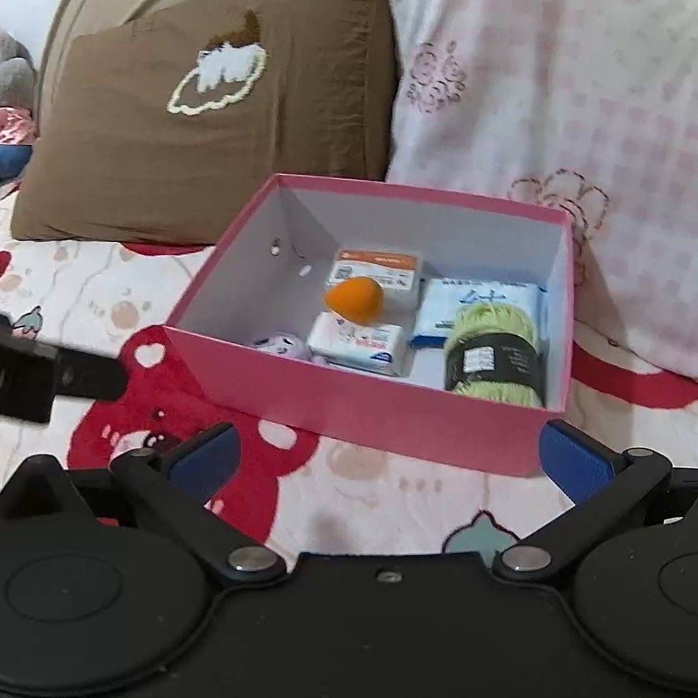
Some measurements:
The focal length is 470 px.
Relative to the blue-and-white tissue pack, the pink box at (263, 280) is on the left in the image.
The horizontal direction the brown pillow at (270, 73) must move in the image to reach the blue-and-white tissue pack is right.
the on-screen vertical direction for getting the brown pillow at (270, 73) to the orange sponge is down
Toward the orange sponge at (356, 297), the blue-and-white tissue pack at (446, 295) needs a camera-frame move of 81 millimetres to the left, 4 millimetres down and 32 millimetres back.
